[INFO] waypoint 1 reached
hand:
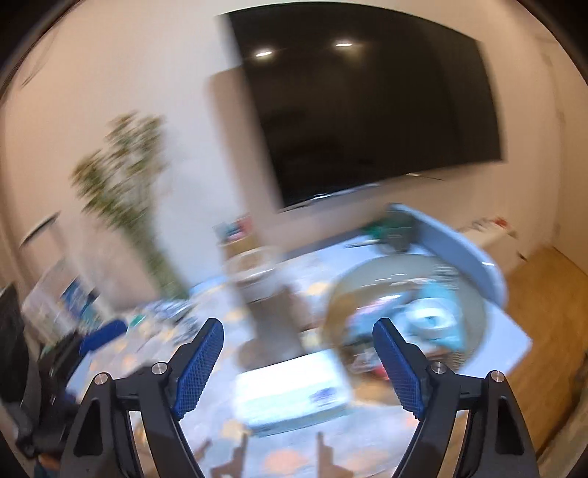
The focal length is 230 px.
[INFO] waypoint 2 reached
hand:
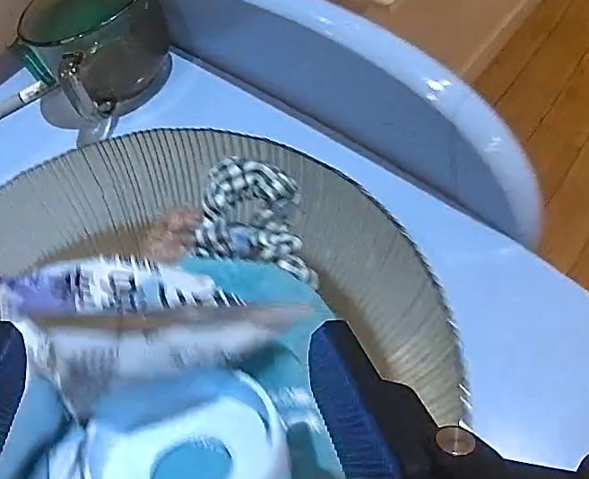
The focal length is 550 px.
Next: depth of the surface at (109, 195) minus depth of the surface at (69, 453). 0.103 m
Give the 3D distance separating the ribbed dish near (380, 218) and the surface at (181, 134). 0.110 m
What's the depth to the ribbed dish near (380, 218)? 0.219 m
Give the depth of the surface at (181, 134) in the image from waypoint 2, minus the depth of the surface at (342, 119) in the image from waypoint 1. -0.190 m
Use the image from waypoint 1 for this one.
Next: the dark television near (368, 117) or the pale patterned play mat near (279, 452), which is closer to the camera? The pale patterned play mat
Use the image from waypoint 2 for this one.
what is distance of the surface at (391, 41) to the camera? 0.274 m
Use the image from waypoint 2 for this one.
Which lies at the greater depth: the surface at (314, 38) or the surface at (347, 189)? The surface at (314, 38)
